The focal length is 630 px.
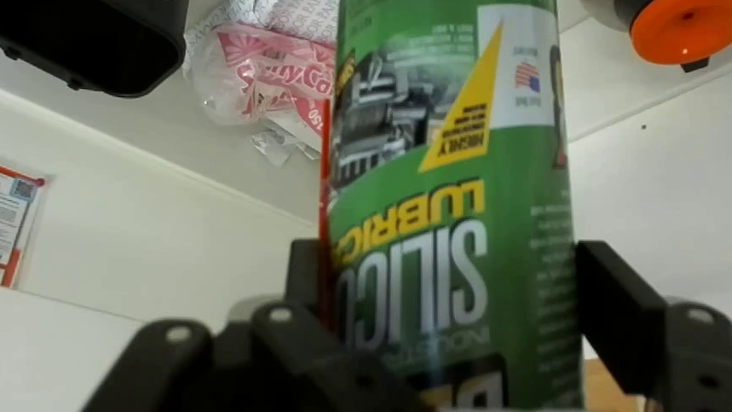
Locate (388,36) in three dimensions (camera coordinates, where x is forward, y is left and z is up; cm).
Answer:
(15.9, -0.5, 4.3)

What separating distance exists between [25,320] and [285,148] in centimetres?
60.1

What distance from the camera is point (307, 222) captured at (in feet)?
3.014

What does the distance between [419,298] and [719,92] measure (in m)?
0.617

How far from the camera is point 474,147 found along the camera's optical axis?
0.476 ft

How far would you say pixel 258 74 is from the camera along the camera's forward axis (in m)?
0.676

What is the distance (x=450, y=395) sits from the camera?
0.128 m

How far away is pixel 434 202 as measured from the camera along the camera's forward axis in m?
0.142

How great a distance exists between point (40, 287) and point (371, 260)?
0.591 m

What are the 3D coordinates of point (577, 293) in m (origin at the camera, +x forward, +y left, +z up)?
(0.162, -0.053, -0.022)

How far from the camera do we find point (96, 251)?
0.679m

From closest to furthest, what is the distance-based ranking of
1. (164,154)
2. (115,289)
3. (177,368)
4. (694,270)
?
(177,368) < (694,270) < (115,289) < (164,154)

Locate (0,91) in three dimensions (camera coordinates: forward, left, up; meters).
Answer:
(0.652, 0.394, 0.123)

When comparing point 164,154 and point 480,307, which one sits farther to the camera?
point 164,154

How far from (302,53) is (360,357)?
61.3cm

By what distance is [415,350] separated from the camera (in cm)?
13.3

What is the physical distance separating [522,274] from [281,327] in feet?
0.180

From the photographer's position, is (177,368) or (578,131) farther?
(578,131)

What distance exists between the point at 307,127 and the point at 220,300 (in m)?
0.246

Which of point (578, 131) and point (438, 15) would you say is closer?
point (438, 15)

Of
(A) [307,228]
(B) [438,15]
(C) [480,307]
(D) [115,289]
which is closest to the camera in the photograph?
(C) [480,307]

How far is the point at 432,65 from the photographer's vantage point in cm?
15.2

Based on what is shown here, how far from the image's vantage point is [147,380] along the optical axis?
0.324ft
